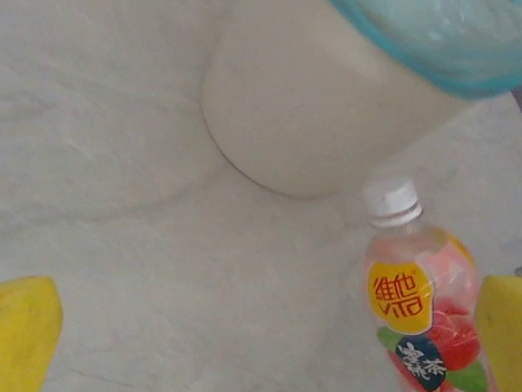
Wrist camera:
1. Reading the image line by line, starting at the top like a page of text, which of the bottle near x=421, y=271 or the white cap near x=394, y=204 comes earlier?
The white cap.
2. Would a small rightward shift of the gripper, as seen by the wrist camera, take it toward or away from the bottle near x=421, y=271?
Toward.
